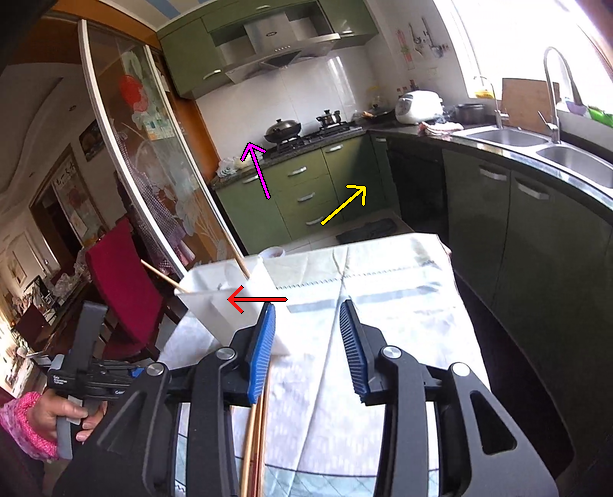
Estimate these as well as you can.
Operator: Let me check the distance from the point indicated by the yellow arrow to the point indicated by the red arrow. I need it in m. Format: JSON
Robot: {"estimate_m": 1.755}
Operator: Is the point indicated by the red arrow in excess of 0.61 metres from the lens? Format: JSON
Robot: {"estimate": false}
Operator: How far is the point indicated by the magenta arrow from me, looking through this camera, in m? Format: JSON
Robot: {"estimate_m": 2.034}
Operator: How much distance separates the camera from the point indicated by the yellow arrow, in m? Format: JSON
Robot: {"estimate_m": 1.830}
